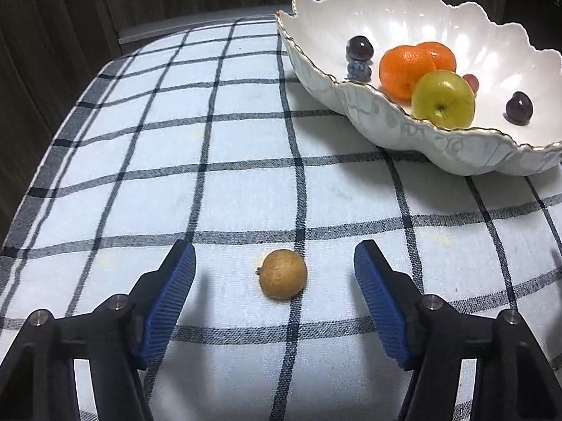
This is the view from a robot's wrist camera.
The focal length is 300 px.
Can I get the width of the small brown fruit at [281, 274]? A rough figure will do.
2 centimeters
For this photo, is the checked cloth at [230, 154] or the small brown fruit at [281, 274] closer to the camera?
the small brown fruit
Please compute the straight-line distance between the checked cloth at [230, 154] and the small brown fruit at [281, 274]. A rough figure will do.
10 centimeters
